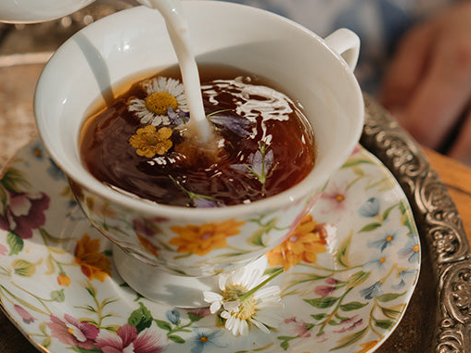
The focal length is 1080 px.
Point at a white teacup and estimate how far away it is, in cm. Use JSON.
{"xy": [213, 44], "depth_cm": 34.8}
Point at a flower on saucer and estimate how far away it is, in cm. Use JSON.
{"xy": [247, 297], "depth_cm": 32.4}
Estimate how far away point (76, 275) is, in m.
0.333
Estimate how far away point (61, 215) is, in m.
0.348
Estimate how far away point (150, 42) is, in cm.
34.7
